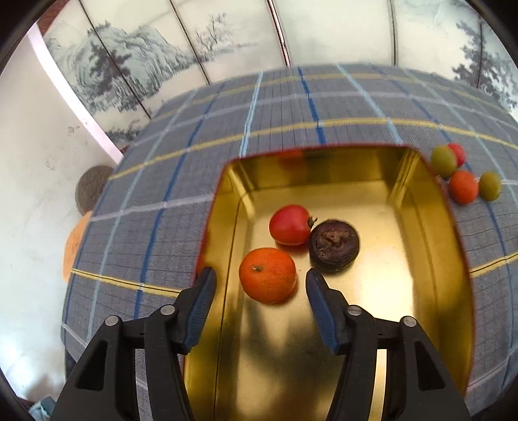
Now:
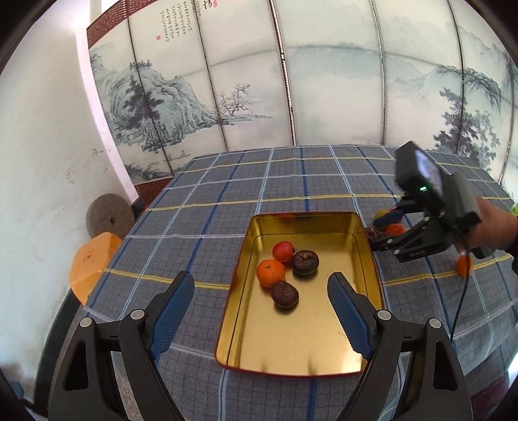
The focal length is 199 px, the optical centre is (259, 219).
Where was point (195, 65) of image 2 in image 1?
[159, 8]
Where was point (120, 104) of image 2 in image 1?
[86, 74]
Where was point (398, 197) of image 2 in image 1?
[446, 128]
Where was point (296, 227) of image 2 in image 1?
[310, 173]
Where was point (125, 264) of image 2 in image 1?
[86, 260]
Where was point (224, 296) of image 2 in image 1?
hidden
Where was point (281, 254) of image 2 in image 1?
[286, 232]
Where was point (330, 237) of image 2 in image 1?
[370, 190]
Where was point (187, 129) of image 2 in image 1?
[163, 76]
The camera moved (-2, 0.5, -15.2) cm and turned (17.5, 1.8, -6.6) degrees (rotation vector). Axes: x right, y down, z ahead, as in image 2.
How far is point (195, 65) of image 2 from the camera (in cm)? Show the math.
Same point in image 1: (159, 8)
Lens distortion: too large to triangulate
Depth ≈ 89.0 cm
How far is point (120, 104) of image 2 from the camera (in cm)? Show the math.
Same point in image 1: (86, 74)
Lens distortion: too large to triangulate
Depth ≈ 103.8 cm
